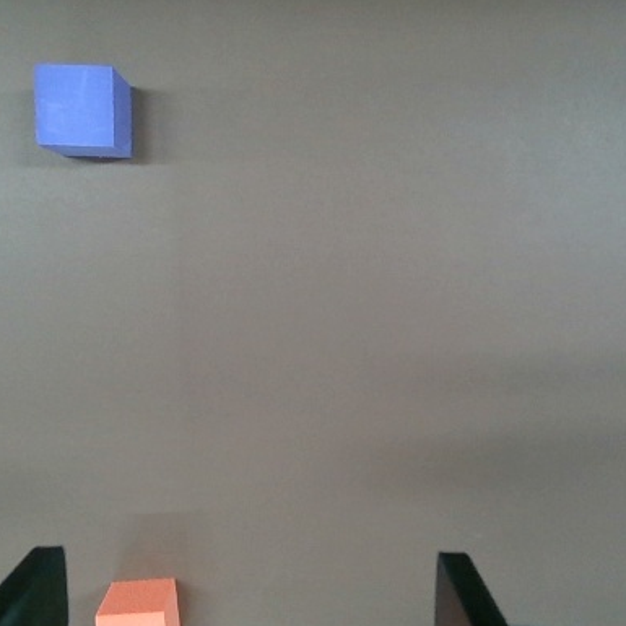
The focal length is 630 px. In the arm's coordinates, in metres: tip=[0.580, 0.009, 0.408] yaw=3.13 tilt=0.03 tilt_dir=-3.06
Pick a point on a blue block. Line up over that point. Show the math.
Blue block: at (83, 103)
Going straight down, the gripper lands at: (267, 349)
Offset right in the image: about -0.136 m
Offset up in the image: about 0.200 m
Image right, in the arm's axes = (cos(yaw), sin(yaw)) = (cos(3.13), sin(3.13)) = (-1.000, 0.012)
Image up, in the arm's axes = (-sin(yaw), cos(yaw)) = (-0.012, -1.000)
Move = offset right * image right + offset up * image up = -0.136 * (-1.000, 0.012) + 0.200 * (-0.012, -1.000) = (0.134, -0.202) m
Goal = tip + move = (0.580, 0.009) + (0.134, -0.202) = (0.714, -0.193) m
Length of the move = sqrt(0.134^2 + (-0.202)^2) = 0.242 m
Lined up before the move (within 0.02 m)? 0.242 >= 0.02, so no
